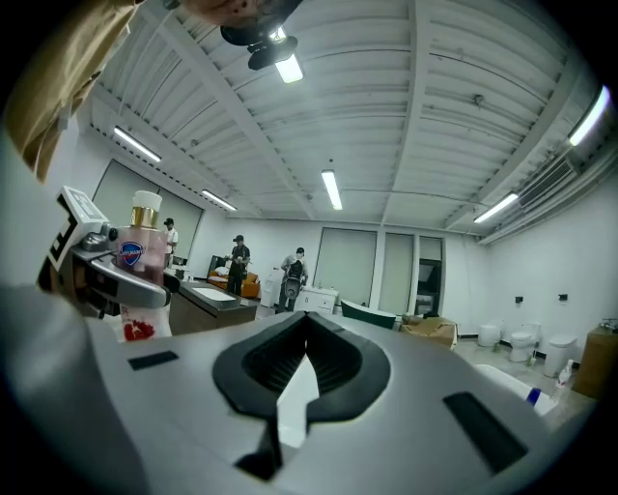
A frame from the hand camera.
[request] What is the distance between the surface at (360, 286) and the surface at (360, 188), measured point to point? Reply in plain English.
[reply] 7.8 feet or so.
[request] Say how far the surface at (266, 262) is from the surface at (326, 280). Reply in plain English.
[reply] Looks like 6.4 feet.
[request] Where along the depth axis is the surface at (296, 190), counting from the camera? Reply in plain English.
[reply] The camera is 9.5 feet from the surface at (296, 190).
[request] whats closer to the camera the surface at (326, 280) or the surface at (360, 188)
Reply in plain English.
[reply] the surface at (360, 188)
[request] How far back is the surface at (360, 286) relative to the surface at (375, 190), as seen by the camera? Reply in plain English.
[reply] 4.0 feet, approximately.
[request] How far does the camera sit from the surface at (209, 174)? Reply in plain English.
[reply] Estimated at 9.0 feet.
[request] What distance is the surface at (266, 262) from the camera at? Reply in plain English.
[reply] Roughly 14.6 feet.
